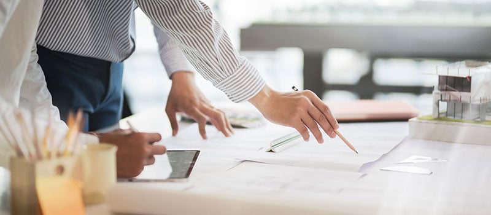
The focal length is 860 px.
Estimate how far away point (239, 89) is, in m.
1.811
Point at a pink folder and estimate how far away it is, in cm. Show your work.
Position in the image: (371, 110)
Edges: (329, 108), (417, 112)
Size in pixels = √((417 - 329)² + (112 - 108)²) = 88 px
Real size ≈ 21.7 cm
Depth = focal length × real size / size in pixels = 860 × 21.7 / 88 = 212.1 cm
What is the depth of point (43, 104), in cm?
160.8
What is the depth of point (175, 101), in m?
2.020
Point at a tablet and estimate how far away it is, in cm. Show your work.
Position in the image: (164, 169)
Edges: (119, 180), (199, 154)
Size in pixels = √((199 - 119)² + (180 - 154)²) = 84 px
Real size ≈ 14.9 cm
Depth = focal length × real size / size in pixels = 860 × 14.9 / 84 = 152.5 cm
